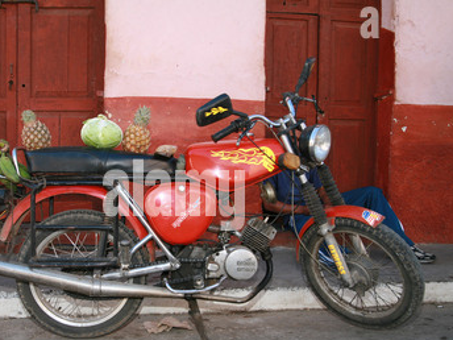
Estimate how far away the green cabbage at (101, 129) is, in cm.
323.8
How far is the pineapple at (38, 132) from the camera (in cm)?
369.7
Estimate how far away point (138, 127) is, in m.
3.76
